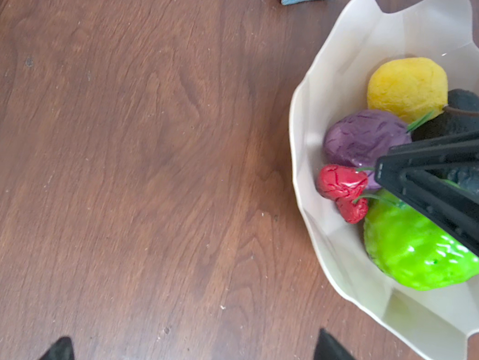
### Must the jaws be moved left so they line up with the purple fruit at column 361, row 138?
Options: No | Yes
No

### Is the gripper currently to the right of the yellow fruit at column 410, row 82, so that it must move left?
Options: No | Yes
No

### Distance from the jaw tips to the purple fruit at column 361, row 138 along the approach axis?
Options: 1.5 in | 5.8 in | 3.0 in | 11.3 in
5.8 in

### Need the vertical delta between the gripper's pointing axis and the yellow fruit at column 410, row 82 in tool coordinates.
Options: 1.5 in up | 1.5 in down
1.5 in up

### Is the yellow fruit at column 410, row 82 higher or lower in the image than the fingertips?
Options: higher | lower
higher

